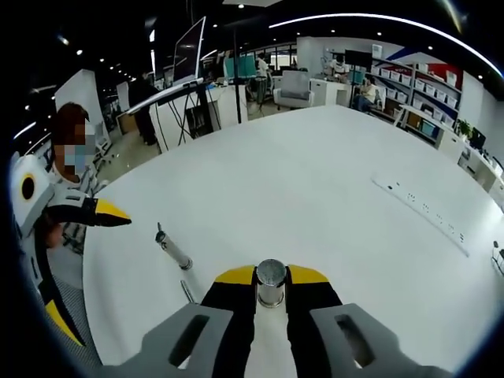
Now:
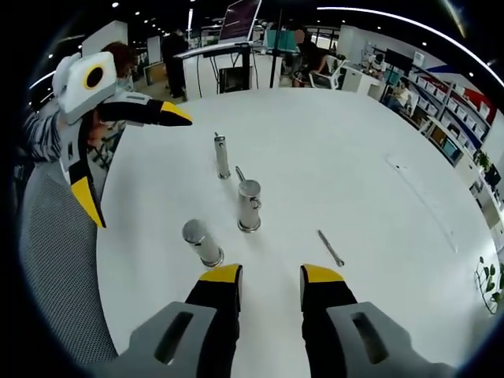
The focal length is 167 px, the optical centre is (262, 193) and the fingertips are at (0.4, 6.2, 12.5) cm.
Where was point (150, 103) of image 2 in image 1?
[85, 204]
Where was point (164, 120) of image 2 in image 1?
[104, 220]
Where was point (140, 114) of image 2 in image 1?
[80, 216]
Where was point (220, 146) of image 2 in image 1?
[163, 245]
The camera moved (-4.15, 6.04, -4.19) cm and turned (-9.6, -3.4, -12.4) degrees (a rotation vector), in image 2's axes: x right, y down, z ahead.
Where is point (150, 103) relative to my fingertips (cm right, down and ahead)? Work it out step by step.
Same point in image 1: (85, 204)
Lens distortion: too large to triangulate
Depth: about 15.7 cm
Right of the camera: about -14.5 cm
Down from the camera: about -11.6 cm
From the fingertips = (right, down, depth) - fingertips = (-14.5, -11.6, 15.7) - (0.4, 6.2, 12.5) = (-14.9, -17.8, 3.2) cm
If I closed now, would that point be between the fingertips? no
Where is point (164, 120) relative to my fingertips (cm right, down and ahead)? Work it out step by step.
Same point in image 1: (104, 220)
Lens distortion: too large to triangulate
Depth: about 17.5 cm
Right of the camera: about -12.6 cm
Down from the camera: about -9.5 cm
From the fingertips = (right, down, depth) - fingertips = (-12.6, -9.5, 17.5) - (0.4, 6.2, 12.5) = (-13.0, -15.7, 5.0) cm
If I closed now, would that point be between the fingertips? no
